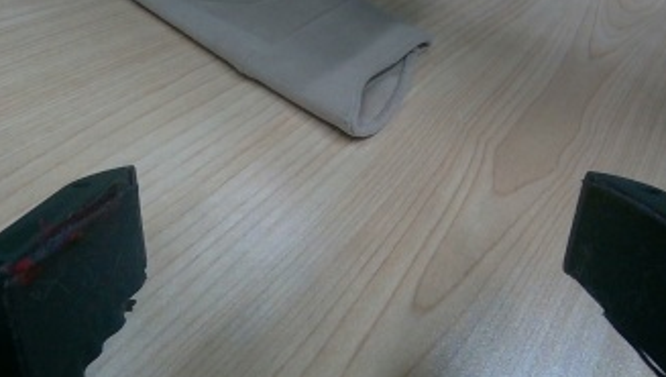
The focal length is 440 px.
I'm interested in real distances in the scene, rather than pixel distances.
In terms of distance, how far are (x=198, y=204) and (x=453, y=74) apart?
0.438 feet

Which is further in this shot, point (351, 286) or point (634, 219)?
point (351, 286)

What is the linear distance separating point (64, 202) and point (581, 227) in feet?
0.309

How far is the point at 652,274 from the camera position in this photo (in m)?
0.074

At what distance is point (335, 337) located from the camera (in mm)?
120

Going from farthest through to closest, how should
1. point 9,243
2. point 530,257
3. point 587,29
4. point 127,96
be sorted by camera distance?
point 587,29
point 127,96
point 530,257
point 9,243

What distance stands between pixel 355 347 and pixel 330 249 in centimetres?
3.0

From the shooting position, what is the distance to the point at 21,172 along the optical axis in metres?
0.139

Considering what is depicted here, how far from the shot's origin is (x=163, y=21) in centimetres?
20.6

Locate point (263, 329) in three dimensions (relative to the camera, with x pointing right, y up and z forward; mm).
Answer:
(-19, -37, 119)

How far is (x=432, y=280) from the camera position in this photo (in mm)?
136

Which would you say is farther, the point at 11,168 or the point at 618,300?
the point at 11,168

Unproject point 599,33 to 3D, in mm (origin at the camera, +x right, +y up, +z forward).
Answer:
(151, 88, 253)

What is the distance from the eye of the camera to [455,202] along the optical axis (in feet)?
0.514

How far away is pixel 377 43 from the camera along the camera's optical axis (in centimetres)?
21.5

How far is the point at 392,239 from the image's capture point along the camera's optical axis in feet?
0.470

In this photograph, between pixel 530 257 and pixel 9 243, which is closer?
pixel 9 243

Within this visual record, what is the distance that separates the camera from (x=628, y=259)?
78 millimetres

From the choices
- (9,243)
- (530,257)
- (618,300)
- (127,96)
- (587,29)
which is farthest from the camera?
(587,29)

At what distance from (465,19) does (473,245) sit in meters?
0.152

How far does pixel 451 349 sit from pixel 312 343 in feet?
0.124

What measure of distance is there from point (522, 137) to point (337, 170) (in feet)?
0.270

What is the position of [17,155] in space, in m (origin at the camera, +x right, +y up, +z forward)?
(-0.107, 0.011, 0.143)
